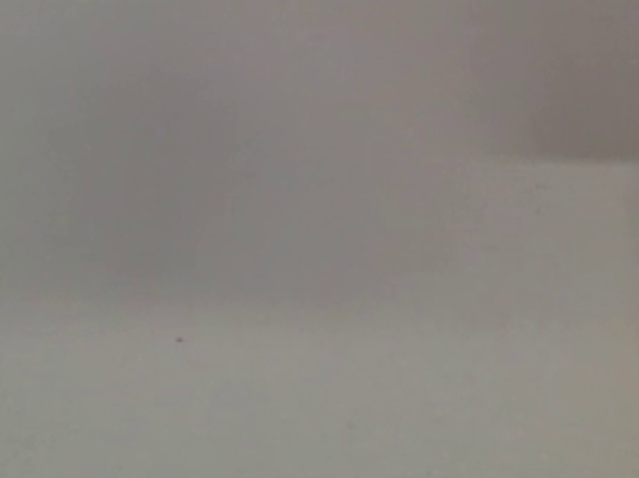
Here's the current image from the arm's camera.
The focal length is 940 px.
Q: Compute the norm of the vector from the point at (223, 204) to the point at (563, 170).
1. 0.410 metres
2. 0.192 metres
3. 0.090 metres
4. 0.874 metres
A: 3.
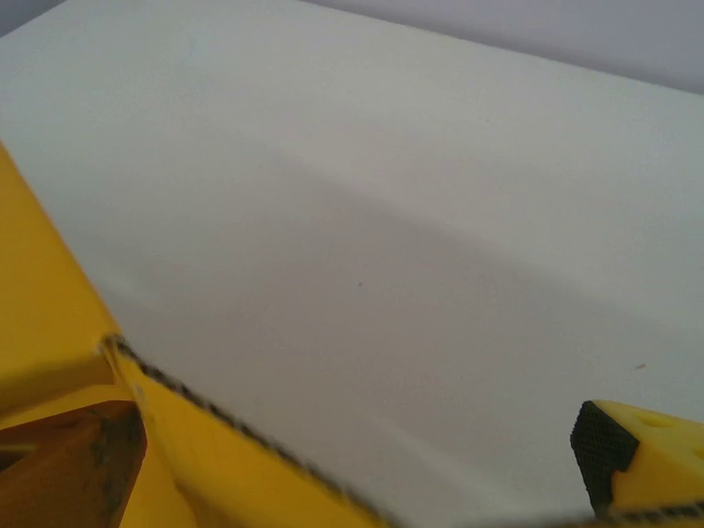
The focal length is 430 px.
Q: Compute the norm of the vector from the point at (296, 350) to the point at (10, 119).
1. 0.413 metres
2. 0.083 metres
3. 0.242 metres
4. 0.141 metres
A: 1.
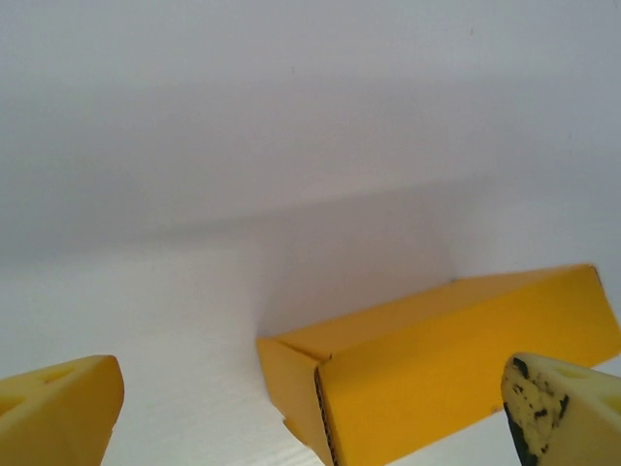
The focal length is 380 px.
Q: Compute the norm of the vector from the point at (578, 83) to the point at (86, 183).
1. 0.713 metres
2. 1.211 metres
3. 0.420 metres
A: 3.
